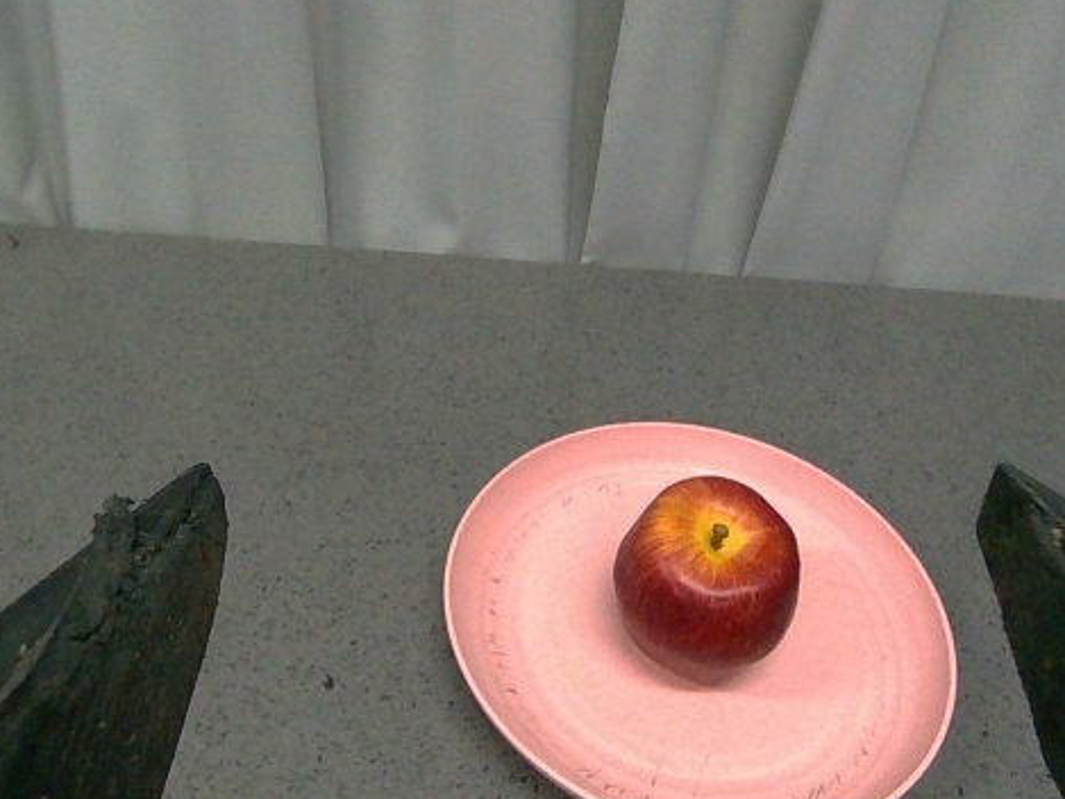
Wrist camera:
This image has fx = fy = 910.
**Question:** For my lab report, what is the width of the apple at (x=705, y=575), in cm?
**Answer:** Roughly 7.5 cm

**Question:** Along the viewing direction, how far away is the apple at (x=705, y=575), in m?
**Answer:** Roughly 0.367 m

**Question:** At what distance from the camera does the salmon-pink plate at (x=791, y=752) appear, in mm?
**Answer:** Roughly 373 mm

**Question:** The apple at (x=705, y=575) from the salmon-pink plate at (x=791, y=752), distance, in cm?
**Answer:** Roughly 8.4 cm

